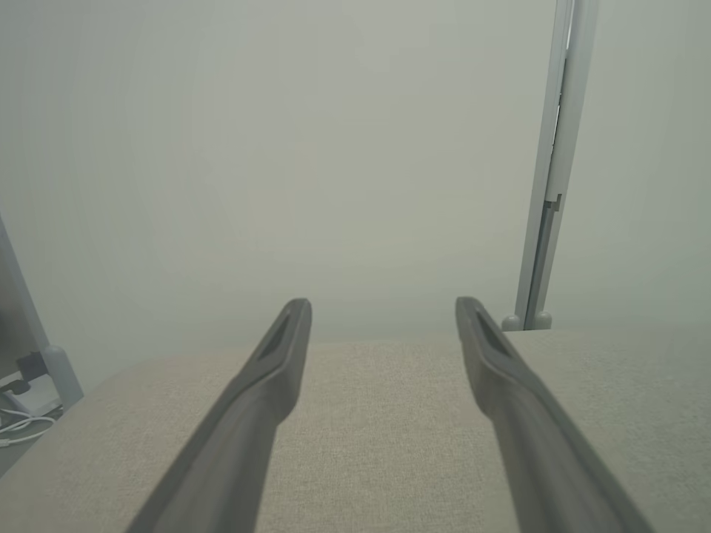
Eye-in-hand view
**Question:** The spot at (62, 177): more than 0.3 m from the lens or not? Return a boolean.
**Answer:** true

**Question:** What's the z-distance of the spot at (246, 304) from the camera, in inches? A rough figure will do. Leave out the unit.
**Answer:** 29

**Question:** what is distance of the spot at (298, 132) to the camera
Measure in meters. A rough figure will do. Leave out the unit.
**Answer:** 0.64

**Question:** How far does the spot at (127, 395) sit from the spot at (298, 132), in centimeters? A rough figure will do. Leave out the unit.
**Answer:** 46

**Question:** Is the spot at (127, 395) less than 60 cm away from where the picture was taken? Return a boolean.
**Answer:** true

